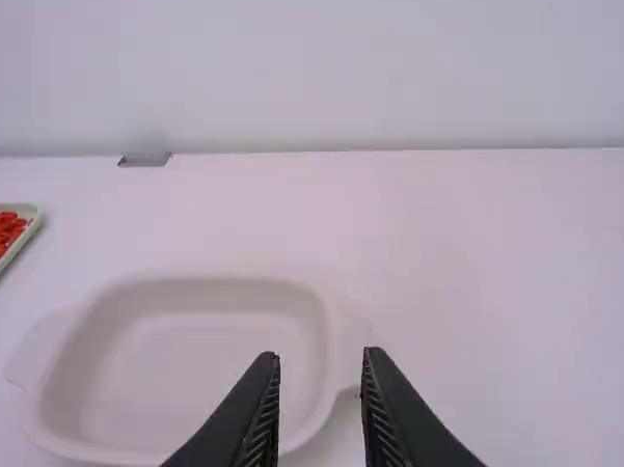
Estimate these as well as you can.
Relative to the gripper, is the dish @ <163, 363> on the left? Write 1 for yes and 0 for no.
1
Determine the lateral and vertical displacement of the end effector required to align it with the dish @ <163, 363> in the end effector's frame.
Left by 4.6 inches; down by 6.0 inches.
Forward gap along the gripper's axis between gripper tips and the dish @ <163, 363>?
6.0 inches.
